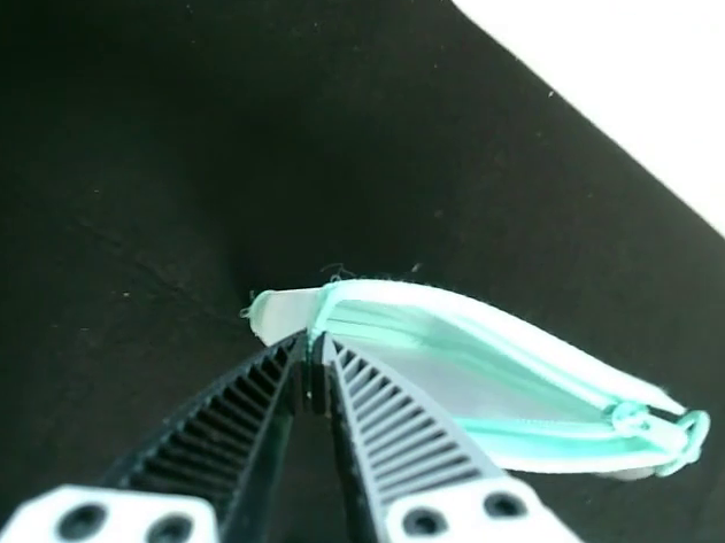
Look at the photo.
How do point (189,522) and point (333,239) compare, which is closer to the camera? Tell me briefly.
Point (189,522), it seems.
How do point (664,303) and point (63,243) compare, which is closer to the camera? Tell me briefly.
Point (63,243), it seems.
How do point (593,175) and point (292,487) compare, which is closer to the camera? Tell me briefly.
Point (292,487), it seems.
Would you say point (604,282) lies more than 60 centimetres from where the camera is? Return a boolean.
False
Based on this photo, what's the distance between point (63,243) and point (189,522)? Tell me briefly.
24 centimetres or so.
